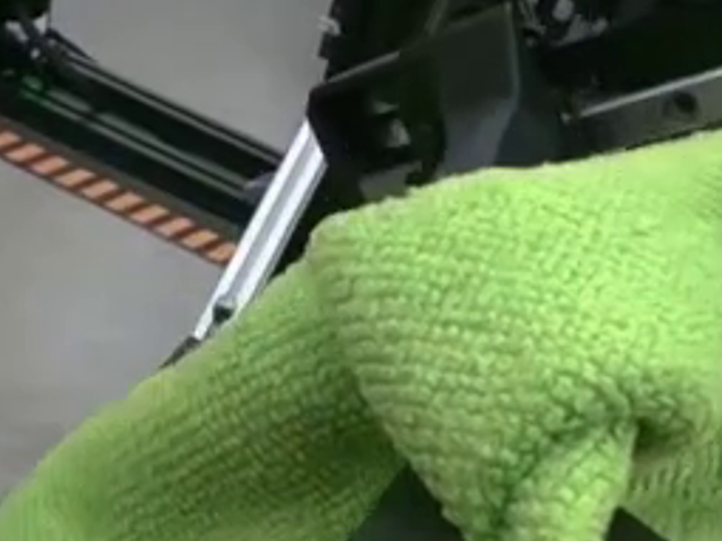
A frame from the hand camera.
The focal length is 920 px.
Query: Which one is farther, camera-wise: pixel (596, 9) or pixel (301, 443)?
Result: Pixel (596, 9).
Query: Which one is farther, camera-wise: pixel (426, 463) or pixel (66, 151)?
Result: Pixel (66, 151).
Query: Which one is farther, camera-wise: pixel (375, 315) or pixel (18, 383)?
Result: Pixel (18, 383).
